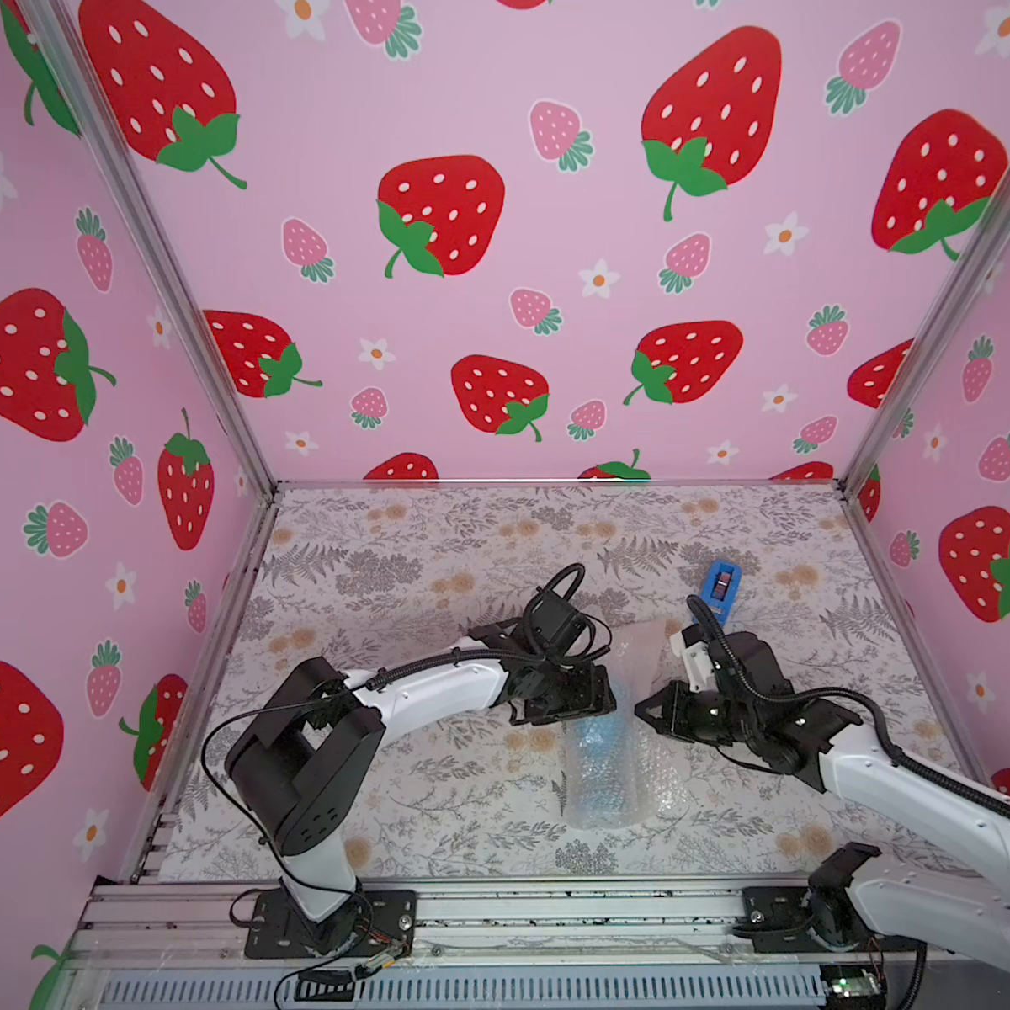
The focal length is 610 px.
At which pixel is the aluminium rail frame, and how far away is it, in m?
(505, 921), 0.770 m
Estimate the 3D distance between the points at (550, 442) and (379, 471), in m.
0.356
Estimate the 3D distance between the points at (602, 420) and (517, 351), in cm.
21.6
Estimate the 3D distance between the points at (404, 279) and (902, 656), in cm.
99.8
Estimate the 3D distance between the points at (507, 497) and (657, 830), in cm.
65.4
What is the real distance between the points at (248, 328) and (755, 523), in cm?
96.9
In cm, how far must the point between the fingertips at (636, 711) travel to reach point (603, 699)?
8.2
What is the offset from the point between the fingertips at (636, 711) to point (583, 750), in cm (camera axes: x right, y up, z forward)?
-7.5, -4.5, -2.5
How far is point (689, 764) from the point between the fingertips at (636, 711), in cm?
12.9
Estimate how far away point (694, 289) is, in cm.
96.1
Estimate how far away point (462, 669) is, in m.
0.592
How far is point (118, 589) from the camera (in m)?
0.829
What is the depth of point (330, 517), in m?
1.189
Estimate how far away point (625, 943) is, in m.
0.743
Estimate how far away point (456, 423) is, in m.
1.170
